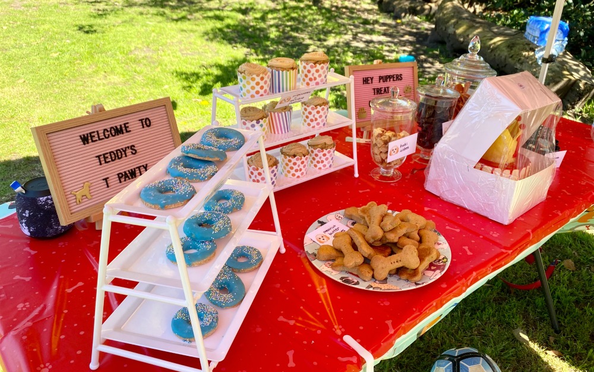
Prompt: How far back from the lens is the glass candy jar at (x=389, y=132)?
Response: 1235 mm

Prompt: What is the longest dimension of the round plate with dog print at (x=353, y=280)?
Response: 248 mm

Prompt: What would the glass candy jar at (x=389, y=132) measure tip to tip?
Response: 210 mm

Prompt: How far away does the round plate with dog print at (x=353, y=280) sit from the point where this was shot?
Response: 937 mm

